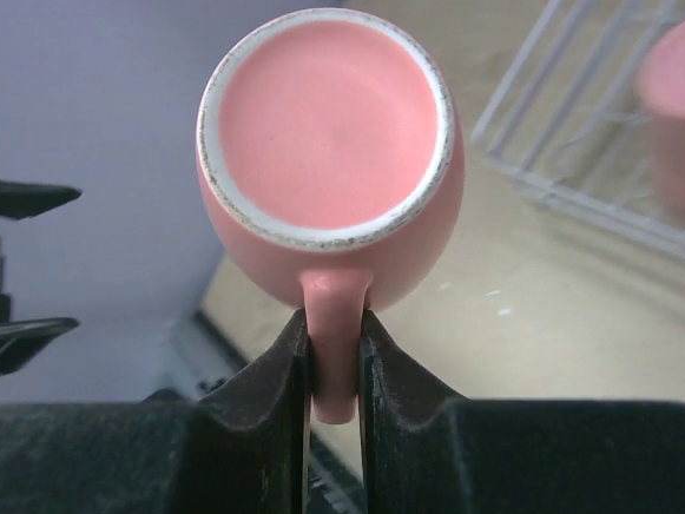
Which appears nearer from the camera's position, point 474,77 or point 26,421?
point 26,421

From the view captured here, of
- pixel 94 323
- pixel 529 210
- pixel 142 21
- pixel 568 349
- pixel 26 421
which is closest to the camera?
pixel 26 421

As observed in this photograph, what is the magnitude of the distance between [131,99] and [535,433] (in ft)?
2.405

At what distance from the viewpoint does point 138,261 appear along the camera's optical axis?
0.738 m

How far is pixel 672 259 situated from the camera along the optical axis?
1.175 feet

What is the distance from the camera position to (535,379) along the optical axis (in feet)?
1.315

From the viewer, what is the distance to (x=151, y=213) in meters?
0.723

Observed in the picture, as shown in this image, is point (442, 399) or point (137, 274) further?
point (137, 274)

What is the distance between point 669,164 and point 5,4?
68.9 centimetres

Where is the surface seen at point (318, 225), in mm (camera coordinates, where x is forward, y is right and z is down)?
(95, -5, -6)

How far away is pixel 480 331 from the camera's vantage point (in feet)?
1.467

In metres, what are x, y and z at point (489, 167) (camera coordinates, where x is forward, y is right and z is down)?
(0.490, 0.155, -0.094)

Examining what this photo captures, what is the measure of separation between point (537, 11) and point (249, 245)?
0.534m

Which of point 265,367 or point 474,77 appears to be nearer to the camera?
point 265,367

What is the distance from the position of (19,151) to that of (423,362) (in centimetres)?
57.3

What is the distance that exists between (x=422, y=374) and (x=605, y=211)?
1.248 feet

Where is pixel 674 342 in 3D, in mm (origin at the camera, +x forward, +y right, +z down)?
(342, 249, 64)

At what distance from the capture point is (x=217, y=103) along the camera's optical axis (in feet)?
0.328

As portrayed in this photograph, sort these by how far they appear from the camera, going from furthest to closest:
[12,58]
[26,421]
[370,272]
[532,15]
[12,58] → [532,15] → [370,272] → [26,421]

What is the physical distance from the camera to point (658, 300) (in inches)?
14.05

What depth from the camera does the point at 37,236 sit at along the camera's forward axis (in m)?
0.639

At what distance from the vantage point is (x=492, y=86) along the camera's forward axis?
0.516 m

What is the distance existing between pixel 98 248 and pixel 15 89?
9.19 inches
